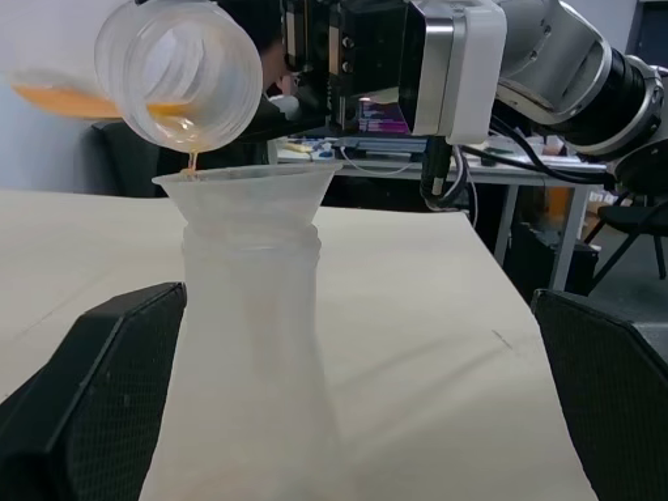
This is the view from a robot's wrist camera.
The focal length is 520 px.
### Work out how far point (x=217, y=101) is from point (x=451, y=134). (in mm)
Close to 86mm.

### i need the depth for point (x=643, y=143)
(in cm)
31.3cm from the camera.

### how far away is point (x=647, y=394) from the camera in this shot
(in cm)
It's about 6.7cm away.

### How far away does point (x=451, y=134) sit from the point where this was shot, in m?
Roughly 0.189m from the viewpoint.

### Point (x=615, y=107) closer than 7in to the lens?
no

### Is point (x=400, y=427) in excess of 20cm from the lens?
yes

